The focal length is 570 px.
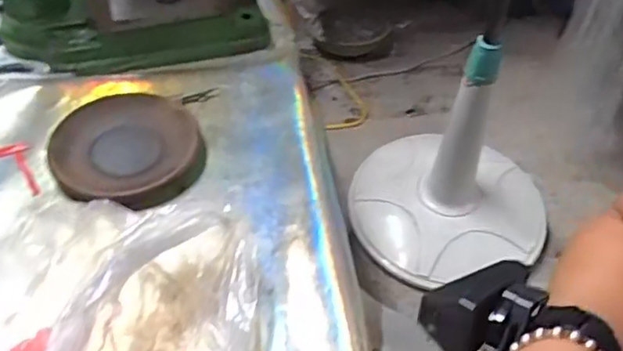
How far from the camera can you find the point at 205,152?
46.5 cm

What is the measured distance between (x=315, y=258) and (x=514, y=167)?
87.3 centimetres

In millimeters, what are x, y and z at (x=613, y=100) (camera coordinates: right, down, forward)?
(576, -143, 1090)

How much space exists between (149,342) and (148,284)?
49mm

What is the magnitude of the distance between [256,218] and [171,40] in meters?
0.23

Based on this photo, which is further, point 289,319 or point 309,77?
point 309,77

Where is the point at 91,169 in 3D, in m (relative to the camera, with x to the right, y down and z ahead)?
(-0.168, -0.004, 0.436)

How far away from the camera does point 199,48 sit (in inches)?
21.94

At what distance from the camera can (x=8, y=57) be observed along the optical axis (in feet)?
1.85

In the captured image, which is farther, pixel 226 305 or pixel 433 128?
pixel 433 128

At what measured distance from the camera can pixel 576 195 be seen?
113.8 cm

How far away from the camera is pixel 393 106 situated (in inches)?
54.86

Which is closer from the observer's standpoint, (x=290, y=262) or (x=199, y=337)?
(x=199, y=337)

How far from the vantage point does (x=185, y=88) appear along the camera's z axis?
1.687ft

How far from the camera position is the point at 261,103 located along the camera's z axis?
50.6 cm

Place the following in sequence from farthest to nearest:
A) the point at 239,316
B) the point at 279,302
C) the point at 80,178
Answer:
the point at 80,178, the point at 279,302, the point at 239,316

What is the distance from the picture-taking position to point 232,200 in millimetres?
435

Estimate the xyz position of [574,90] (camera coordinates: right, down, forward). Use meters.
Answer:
(0.513, -0.165, 1.112)

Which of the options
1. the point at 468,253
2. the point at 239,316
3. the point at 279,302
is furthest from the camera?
the point at 468,253

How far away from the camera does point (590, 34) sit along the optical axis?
44.90 inches

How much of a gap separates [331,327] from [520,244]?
765mm

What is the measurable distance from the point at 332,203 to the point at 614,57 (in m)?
0.85

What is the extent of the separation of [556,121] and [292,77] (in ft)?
2.56
